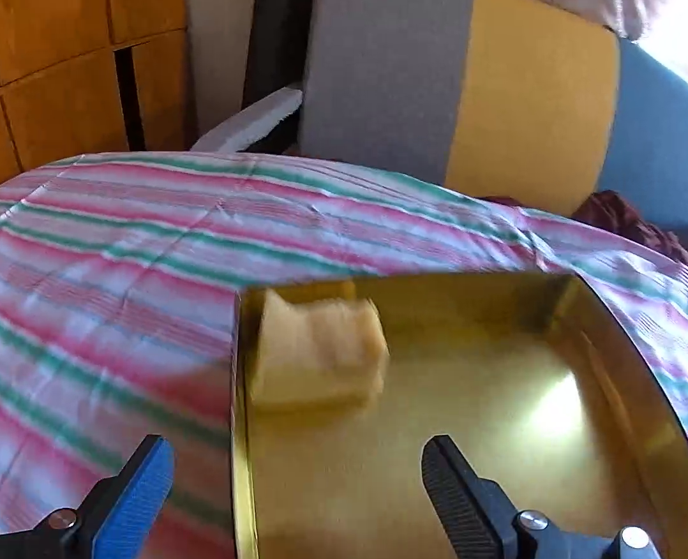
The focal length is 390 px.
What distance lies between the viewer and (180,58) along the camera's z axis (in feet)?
3.564

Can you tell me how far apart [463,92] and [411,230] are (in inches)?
23.87

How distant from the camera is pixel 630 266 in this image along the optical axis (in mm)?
395

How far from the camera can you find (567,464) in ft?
0.710

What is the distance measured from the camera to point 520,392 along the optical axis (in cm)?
26.0

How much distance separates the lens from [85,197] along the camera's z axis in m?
0.438

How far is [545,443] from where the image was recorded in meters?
0.228

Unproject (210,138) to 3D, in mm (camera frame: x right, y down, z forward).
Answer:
(-228, -257, 637)

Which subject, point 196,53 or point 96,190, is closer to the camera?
point 96,190

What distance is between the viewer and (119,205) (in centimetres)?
41.9

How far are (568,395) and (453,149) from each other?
0.749m

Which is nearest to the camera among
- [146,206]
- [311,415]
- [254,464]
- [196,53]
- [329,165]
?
[254,464]

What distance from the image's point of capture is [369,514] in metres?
0.188

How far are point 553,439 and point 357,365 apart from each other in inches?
6.07

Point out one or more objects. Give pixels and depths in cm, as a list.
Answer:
- cushioned bench [528,97]: 78.2 cm

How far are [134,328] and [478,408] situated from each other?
265 millimetres

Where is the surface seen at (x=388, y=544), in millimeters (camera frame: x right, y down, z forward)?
(28, 140, 175)

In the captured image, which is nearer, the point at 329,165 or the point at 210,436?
the point at 210,436
